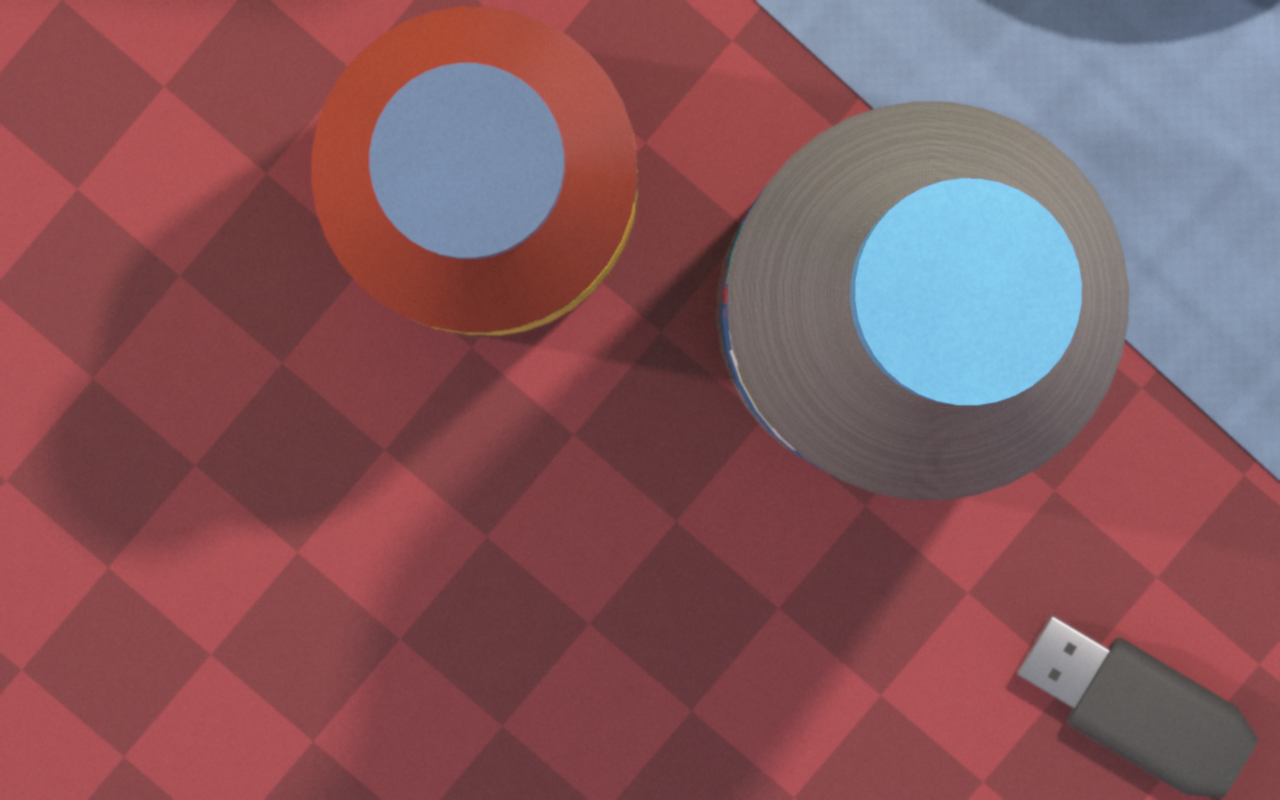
The distance from the camera to the bottle at [475, 171] is 802 mm.
The z-distance from the camera to the plug at [1142, 709] is 912 mm.
The range from the camera to the point at [1026, 666] is 914 mm.
From the bottle at [475, 171] to the plug at [1142, 709] it is 182 mm.
The point at [596, 565] and the point at [873, 506] are 50 mm apart.
